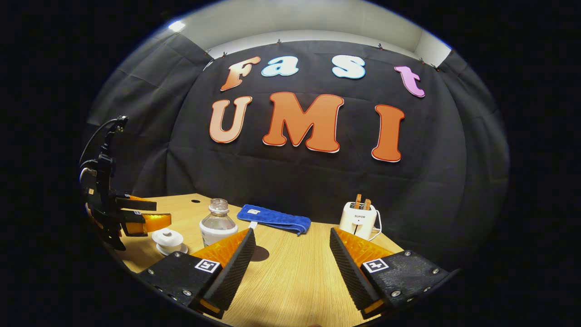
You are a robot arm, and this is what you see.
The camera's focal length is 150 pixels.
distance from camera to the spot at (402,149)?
0.484 meters.
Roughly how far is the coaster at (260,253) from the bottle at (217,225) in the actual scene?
0.217 meters.
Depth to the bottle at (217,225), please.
0.170 meters.
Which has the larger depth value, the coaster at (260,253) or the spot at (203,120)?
The spot at (203,120).
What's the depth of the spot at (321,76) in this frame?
0.581 meters.
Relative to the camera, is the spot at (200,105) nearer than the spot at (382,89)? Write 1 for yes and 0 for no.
0
